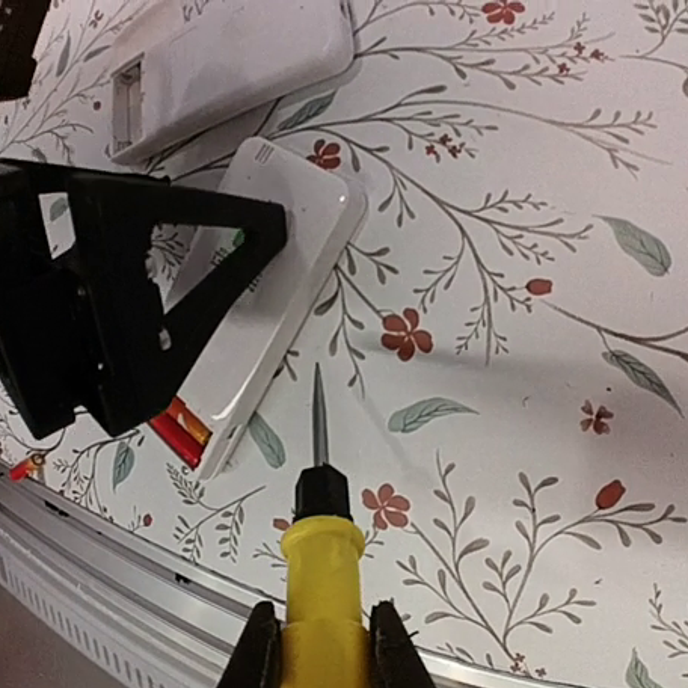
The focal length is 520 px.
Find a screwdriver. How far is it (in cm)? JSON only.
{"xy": [325, 682], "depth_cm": 6.8}
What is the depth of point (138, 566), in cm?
26.1
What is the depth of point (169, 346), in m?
0.142
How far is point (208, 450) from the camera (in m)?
0.205
